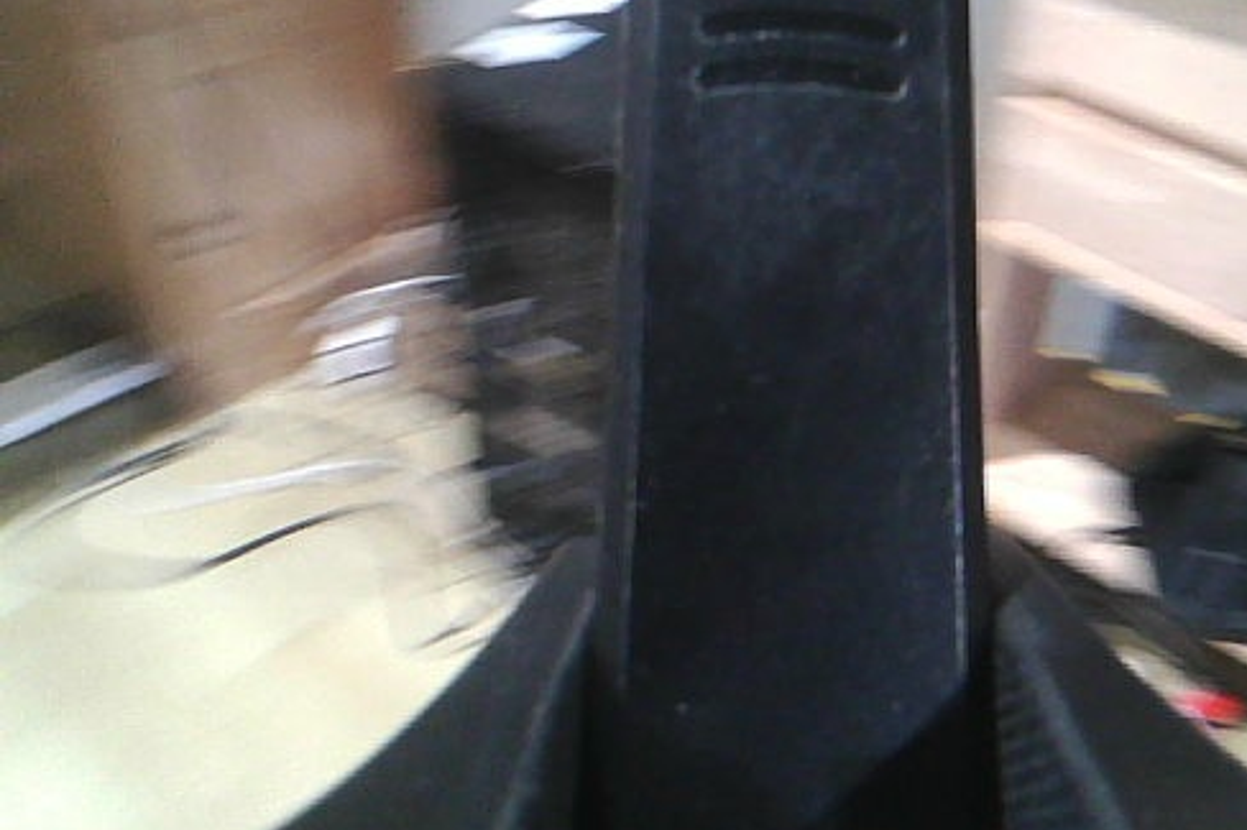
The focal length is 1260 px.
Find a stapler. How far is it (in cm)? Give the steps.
Location: (795, 386)
Endpoints: (608, 437), (976, 423)
Apparent size = √((976 − 608)² + (437 − 423)²) = 368 px
Actual size ≈ 3.1 cm
Depth = focal length × actual size / apparent size = 1260 × 3.1 / 368 = 10.6 cm
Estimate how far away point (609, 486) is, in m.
0.107
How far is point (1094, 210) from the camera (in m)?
1.183
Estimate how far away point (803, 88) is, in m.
0.115
